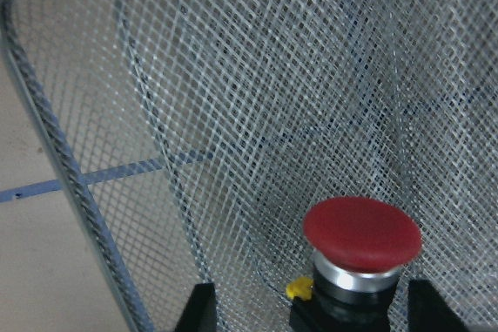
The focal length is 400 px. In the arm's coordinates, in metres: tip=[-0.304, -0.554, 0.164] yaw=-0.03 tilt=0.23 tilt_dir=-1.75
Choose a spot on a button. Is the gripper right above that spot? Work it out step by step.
Button: at (362, 238)
Spot straight below the gripper: (306, 241)
Offset right in the picture ≈ 0.026 m
Offset up in the picture ≈ 0.005 m
Picture right, in the arm's axes = (cos(yaw), sin(yaw)) = (cos(-0.03), sin(-0.03)) = (1.000, -0.030)
Picture up, in the arm's axes = (-sin(yaw), cos(yaw)) = (0.030, 1.000)
Move = offset right × picture right + offset up × picture up = 0.026 × (1.000, -0.030) + 0.005 × (0.030, 1.000) = (0.026, 0.004) m
Target = tip + move = (-0.304, -0.554) + (0.026, 0.004) = (-0.278, -0.550) m
Length of the move = √(0.026² + 0.004²) = 0.026 m
Lined up (within 0.02 m)? 0.026 ≥ 0.02, so no
